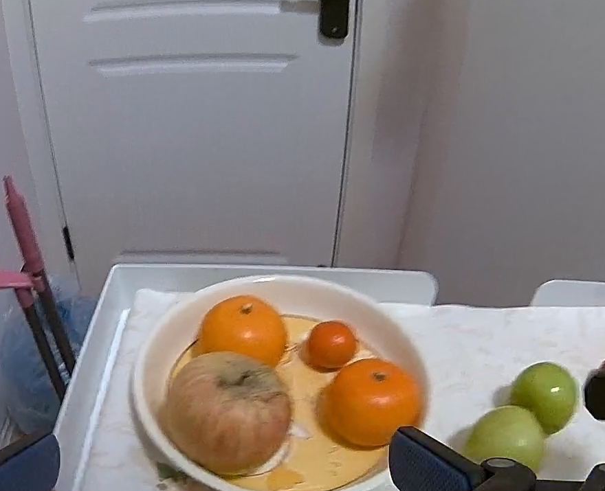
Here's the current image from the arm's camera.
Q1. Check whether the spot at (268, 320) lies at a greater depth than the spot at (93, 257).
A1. no

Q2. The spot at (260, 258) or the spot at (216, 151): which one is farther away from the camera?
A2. spot at (260, 258)

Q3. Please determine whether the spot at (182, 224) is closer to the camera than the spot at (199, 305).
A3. no

